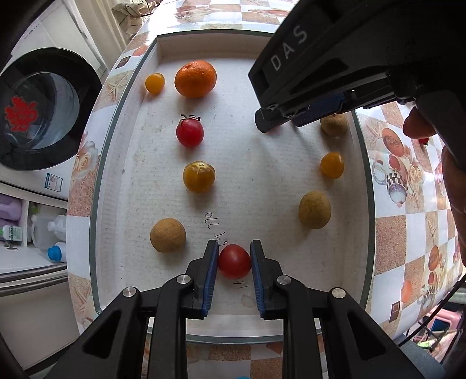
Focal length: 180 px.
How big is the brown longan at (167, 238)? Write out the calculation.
Real size: about 2.4 cm
Opposite edges: (167, 217), (167, 253)
Size in pixels = 253 - 217 = 36 px
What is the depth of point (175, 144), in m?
0.14
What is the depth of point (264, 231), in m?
0.13
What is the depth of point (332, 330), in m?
0.05
